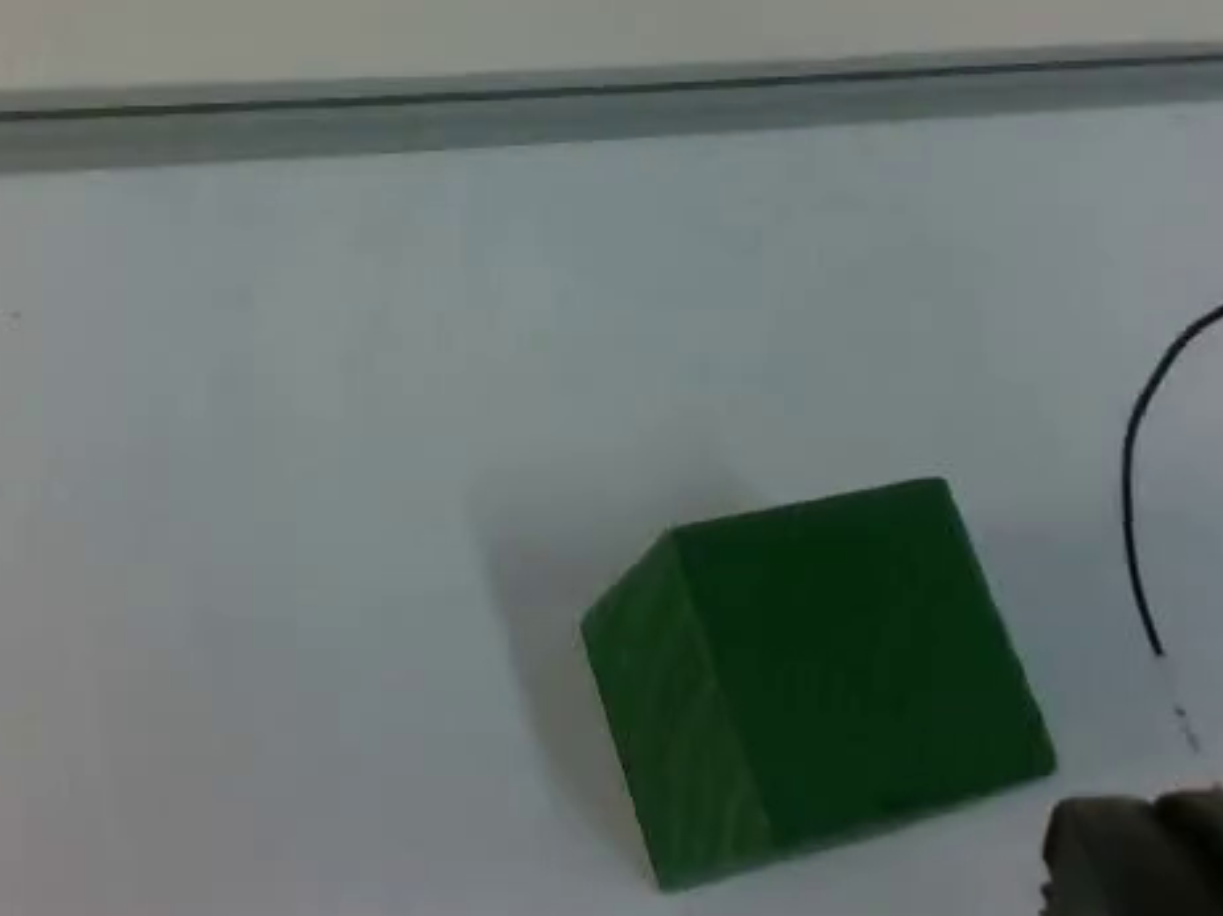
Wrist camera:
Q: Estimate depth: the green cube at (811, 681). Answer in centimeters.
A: about 23.8 cm
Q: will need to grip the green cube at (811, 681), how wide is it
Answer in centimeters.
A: about 6.8 cm
